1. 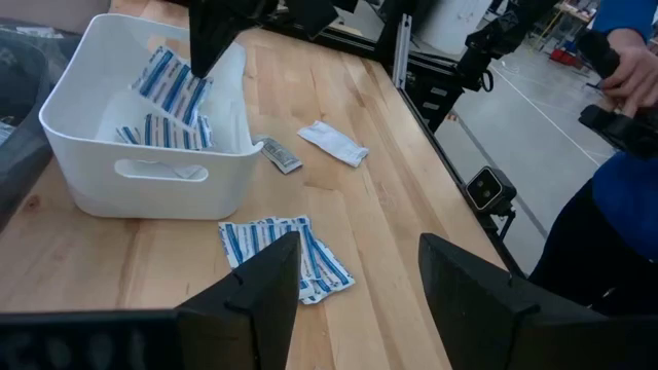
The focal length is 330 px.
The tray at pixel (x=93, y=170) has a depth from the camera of 214 millimetres.
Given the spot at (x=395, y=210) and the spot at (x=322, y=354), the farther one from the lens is the spot at (x=395, y=210).
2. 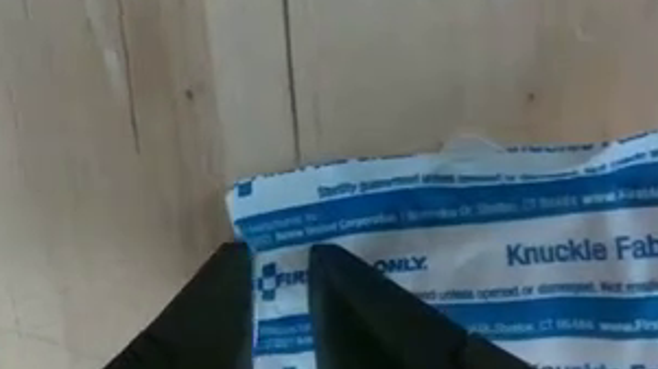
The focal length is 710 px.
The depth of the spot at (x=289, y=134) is 99 millimetres.
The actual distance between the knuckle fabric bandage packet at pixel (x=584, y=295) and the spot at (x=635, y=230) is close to 11 millimetres.
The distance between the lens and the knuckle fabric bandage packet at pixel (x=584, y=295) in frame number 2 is 105 millimetres.
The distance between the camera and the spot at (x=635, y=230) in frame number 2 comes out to 102 millimetres.
